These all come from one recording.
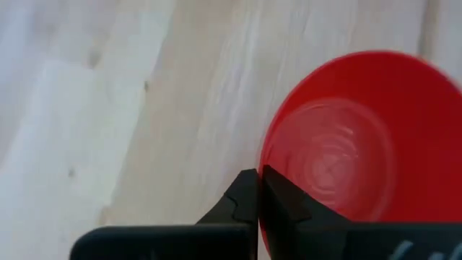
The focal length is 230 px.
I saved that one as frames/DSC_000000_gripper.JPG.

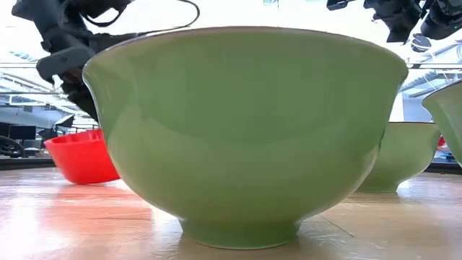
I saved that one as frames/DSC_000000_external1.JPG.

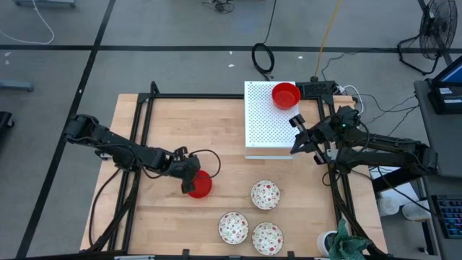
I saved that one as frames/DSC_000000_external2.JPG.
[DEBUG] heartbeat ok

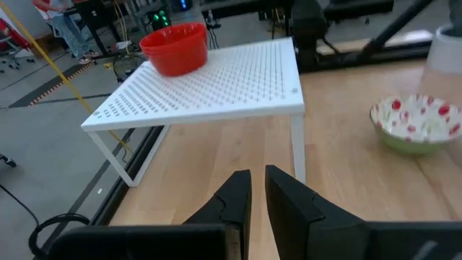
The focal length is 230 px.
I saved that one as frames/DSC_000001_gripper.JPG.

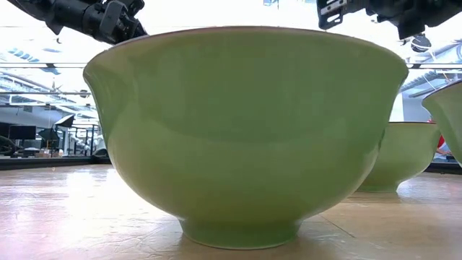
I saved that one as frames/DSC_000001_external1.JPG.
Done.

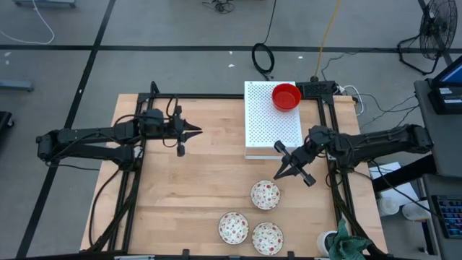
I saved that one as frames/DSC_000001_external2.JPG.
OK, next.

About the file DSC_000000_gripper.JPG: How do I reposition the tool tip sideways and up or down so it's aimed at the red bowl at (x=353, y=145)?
5.9 cm right and 0.3 cm up

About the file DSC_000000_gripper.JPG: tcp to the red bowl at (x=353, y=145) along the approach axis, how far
Roughly 2.7 cm

